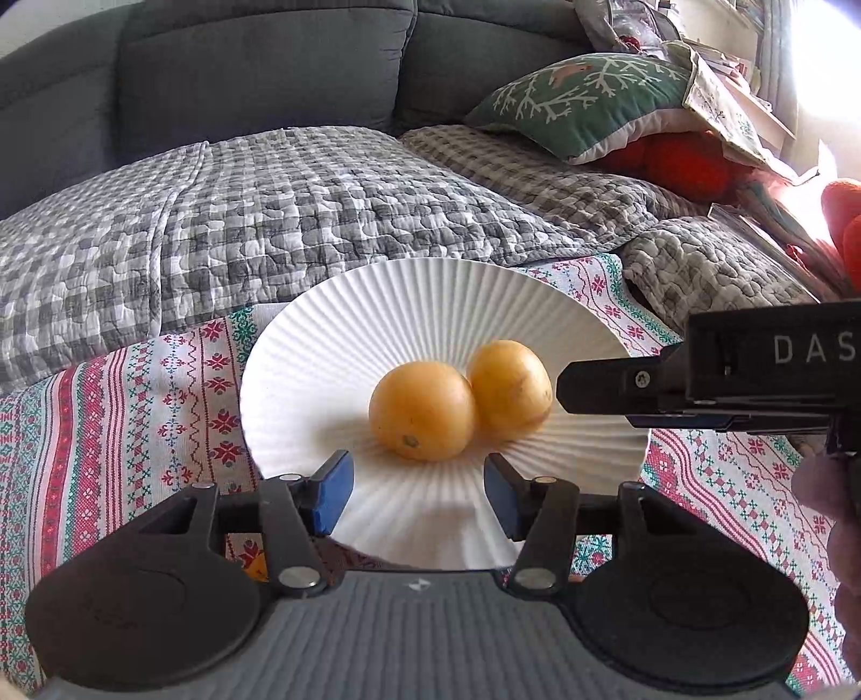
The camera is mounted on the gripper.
What distance is the plate from the camera at? Reply in plain English. Roughly 21.7 centimetres.
What distance is the large yellow-orange fruit at (423,414) from the camera at? Reply in plain English. Roughly 16.6 centimetres.
What distance is the patterned cloth at (100,441) from the camera at? Reply in plain English. Roughly 18.5 centimetres.
Tell me if the large yellow-orange fruit at (423,414) is wider than 3 centimetres. Write 1 for yes and 0 for no. 1
